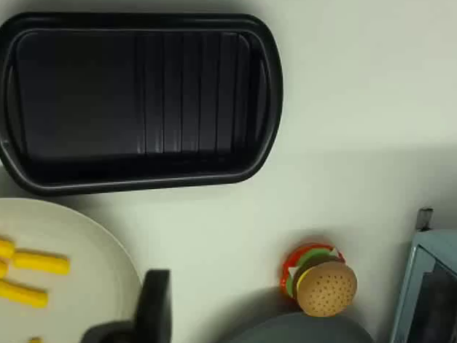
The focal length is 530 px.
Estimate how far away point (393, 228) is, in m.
0.615
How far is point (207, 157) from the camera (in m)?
0.515
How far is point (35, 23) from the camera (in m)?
0.421
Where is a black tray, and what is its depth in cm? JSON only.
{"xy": [134, 98], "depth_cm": 47.7}
